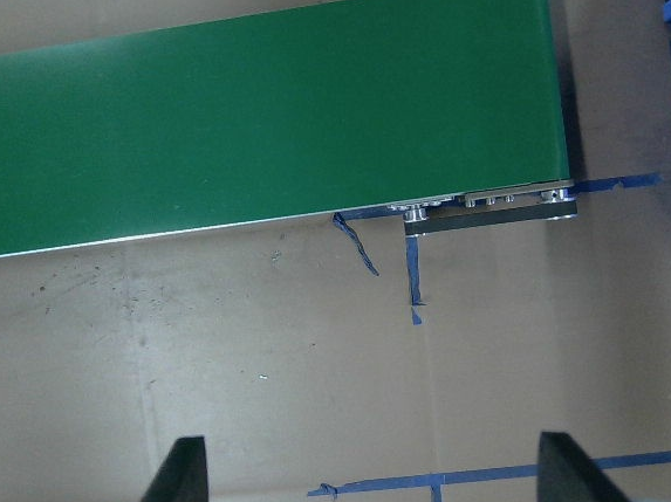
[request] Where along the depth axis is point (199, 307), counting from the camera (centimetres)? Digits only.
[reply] 48
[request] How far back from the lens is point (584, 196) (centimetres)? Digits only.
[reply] 47
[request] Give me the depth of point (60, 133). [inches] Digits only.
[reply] 16
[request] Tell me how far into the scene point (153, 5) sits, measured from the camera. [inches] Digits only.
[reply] 18
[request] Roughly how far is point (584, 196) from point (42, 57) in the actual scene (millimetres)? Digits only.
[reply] 447
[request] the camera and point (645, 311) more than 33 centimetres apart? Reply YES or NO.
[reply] YES
